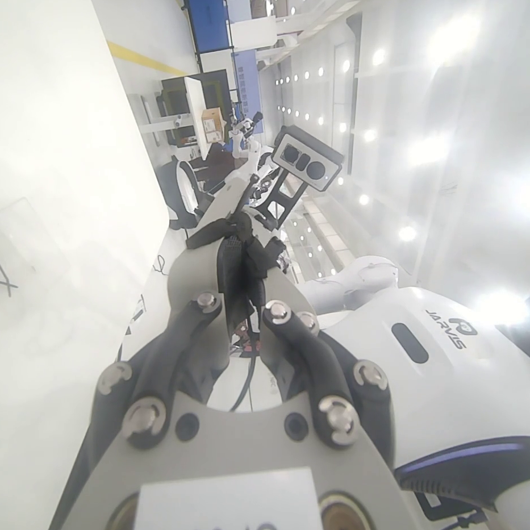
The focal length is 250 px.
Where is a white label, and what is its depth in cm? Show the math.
Position in the image: (225, 508)
Endpoints: (136, 507), (318, 507)
Span in pixels = 318 - 136 = 182 px
Real span: about 3.4 cm
Distance from the camera = focal length * real span / span in pixels = 250 * 3.4 / 182 = 4.7 cm
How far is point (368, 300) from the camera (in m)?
0.56
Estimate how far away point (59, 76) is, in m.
0.41
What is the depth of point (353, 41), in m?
5.02
